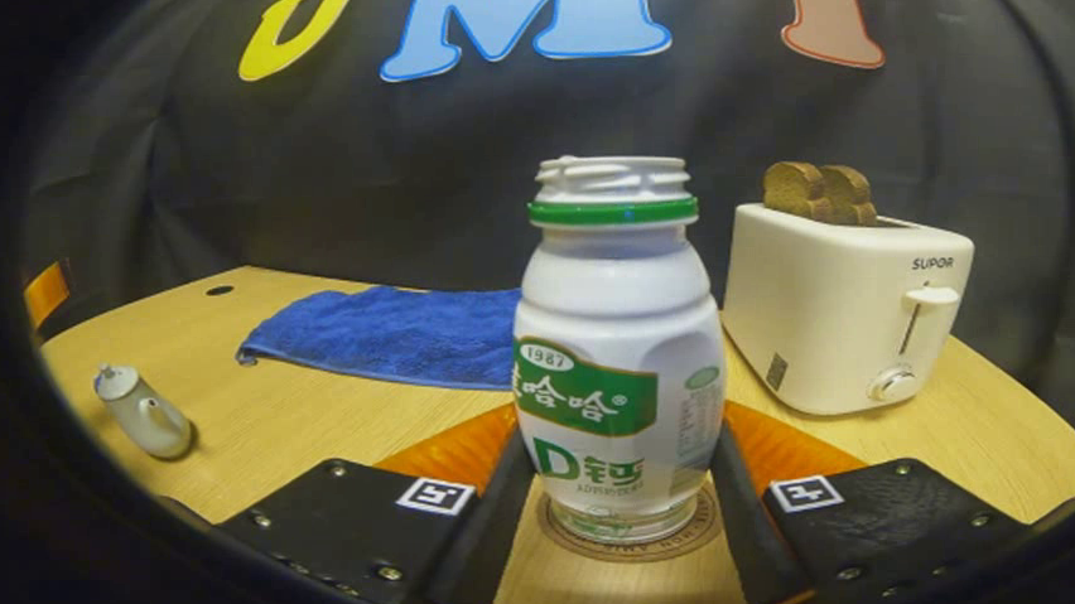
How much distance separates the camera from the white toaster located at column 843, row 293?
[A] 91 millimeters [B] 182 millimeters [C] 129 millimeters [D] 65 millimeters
[B]
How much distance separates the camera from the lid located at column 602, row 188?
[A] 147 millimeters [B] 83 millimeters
[B]
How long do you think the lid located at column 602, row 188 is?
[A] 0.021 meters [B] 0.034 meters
[B]
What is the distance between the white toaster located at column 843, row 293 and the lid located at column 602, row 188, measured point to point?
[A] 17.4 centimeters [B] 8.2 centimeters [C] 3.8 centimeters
[A]
